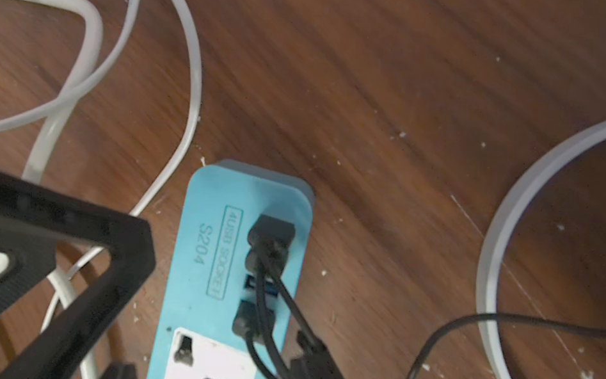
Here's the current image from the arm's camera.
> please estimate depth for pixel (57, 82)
approximately 0.187 m
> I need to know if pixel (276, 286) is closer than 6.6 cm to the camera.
no
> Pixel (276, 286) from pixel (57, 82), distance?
approximately 0.140 m
